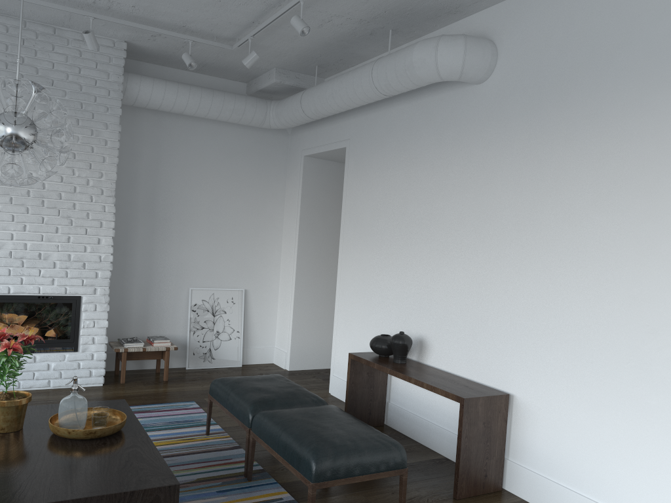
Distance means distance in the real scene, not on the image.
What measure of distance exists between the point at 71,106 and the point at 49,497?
3.86 metres

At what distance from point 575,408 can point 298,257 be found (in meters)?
3.82

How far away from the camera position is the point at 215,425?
14.8 ft

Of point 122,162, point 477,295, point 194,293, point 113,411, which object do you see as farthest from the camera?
point 194,293

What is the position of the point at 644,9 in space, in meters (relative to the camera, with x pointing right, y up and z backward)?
(1.63, 1.28, -3.07)

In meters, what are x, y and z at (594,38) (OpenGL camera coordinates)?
(1.48, 1.22, -3.33)

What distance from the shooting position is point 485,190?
13.2ft

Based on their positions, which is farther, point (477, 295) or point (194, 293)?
point (194, 293)

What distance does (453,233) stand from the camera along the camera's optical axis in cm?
429

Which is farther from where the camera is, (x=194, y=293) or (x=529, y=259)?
(x=194, y=293)

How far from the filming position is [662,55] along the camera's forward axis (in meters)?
2.97

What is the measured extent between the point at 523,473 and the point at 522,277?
1.21m

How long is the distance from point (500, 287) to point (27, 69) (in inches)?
170

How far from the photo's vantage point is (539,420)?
11.6 feet

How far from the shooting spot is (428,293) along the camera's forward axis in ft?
14.8

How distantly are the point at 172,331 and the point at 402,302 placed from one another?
9.25 ft

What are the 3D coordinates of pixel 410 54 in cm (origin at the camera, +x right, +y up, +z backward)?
(53, 140, -413)

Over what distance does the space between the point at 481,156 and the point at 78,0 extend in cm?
330

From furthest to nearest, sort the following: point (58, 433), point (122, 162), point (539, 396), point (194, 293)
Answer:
point (194, 293)
point (122, 162)
point (539, 396)
point (58, 433)

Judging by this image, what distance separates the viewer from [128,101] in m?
5.61

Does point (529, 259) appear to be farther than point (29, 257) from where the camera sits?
No

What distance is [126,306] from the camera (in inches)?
239

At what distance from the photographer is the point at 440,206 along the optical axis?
444 centimetres
